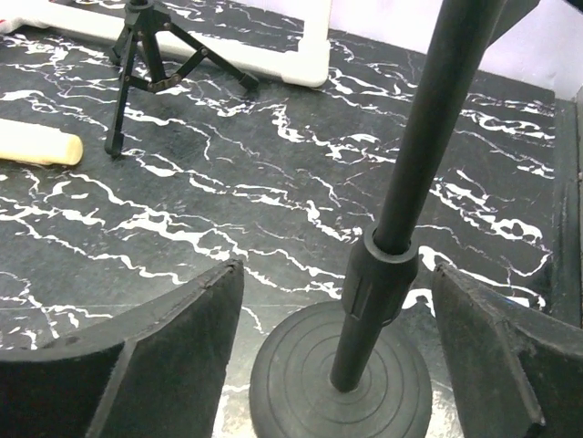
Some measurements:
Where in the image can you see a black stand?
<416, 155>
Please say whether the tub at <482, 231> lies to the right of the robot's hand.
tub not found
